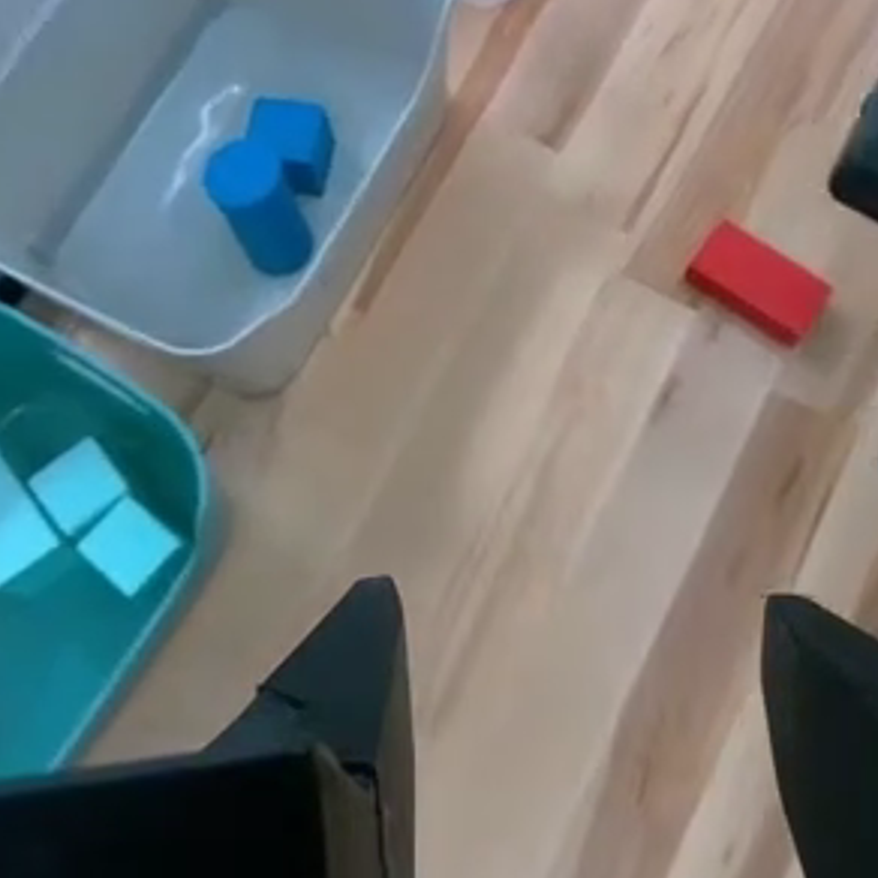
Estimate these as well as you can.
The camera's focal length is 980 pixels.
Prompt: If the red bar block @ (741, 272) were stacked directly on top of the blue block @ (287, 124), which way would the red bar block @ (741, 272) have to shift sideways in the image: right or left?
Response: left

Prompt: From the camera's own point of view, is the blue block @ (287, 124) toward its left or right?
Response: left

